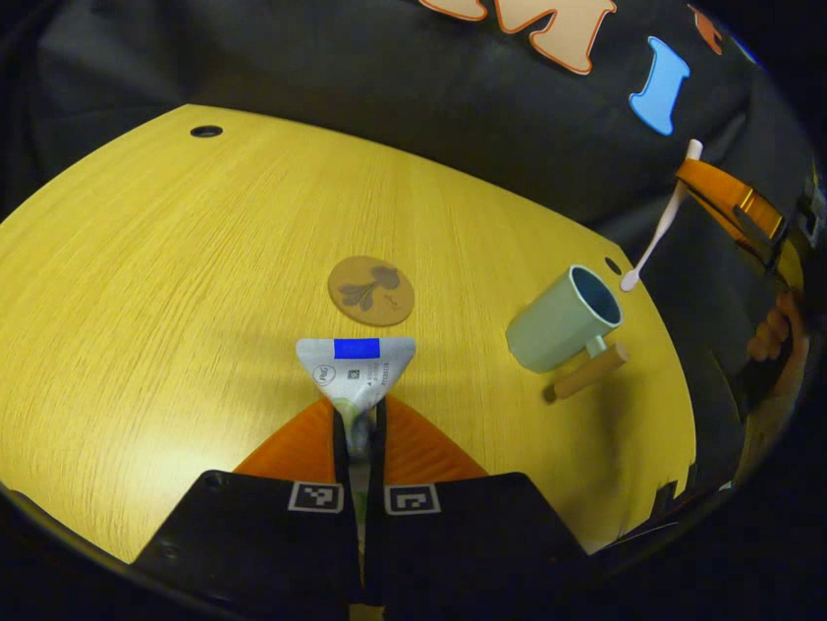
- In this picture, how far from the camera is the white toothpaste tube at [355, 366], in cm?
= 12.4
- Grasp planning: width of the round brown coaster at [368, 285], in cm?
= 7.6
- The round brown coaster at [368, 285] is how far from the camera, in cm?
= 26.7
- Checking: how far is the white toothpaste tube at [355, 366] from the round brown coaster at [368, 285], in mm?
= 147
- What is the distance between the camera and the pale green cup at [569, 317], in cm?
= 21.1
